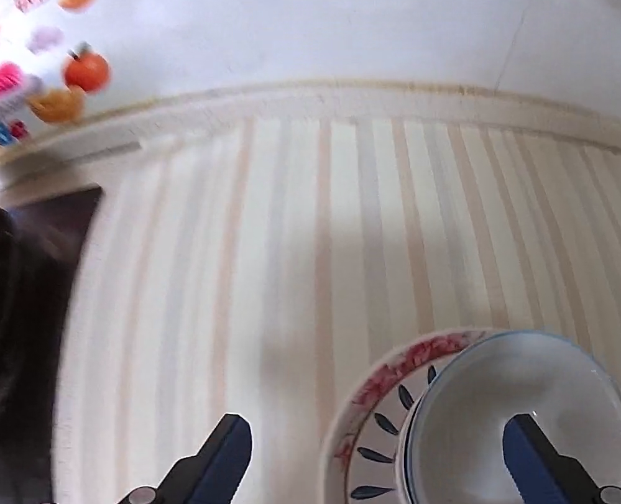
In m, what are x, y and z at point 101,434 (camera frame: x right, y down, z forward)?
(-0.177, 0.135, 0.250)

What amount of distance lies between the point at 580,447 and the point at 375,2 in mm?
364

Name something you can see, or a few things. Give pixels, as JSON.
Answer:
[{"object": "black cooktop", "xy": [41, 306]}]

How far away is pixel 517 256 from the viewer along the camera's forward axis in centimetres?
30.1

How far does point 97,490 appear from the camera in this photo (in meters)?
0.226

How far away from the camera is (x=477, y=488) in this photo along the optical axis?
0.127 m

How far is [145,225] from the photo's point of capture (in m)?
0.346

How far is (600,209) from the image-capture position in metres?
0.327

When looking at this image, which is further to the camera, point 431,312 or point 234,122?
point 234,122

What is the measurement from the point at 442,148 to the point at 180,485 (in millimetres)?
375

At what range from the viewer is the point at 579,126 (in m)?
0.364

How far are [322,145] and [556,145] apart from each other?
0.904 feet

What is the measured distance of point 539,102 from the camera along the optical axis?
0.359 metres

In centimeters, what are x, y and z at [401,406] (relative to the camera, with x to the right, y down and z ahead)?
(5.5, 9.5, 21.6)

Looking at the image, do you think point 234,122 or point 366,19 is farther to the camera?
point 234,122

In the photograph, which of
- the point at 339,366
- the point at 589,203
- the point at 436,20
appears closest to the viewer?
the point at 339,366

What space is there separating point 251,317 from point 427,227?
0.548 feet

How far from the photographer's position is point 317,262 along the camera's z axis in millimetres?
310
